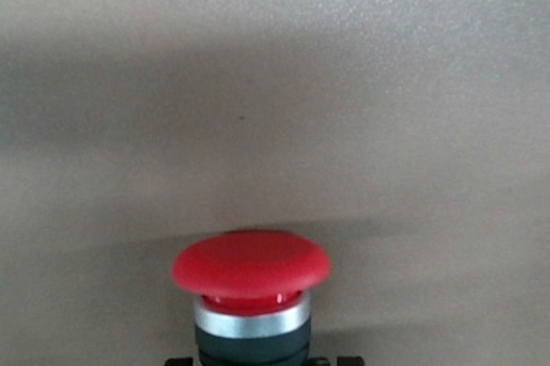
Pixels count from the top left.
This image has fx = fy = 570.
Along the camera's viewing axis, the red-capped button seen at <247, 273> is 12.9 centimetres out.
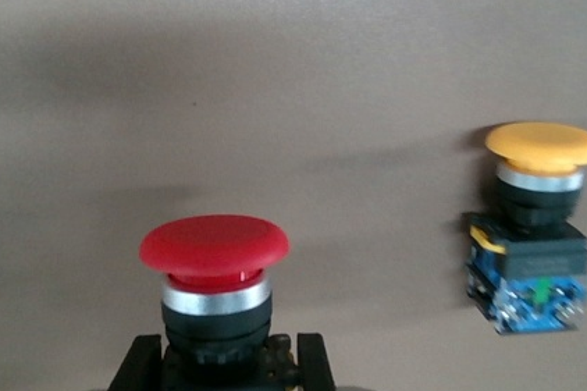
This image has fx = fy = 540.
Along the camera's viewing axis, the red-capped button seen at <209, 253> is 13.1 centimetres out.
